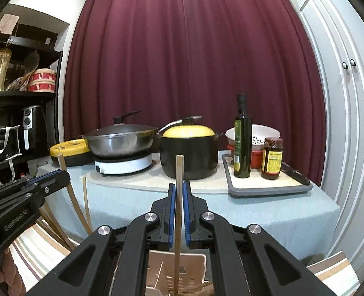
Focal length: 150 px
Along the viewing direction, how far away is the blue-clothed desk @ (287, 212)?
30.1 cm
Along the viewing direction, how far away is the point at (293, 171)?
43.3 cm
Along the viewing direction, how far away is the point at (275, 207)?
32.5 cm
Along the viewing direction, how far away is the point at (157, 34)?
76.5 cm
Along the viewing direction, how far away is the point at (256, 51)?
65.9 cm
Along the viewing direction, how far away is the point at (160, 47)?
79.2 cm
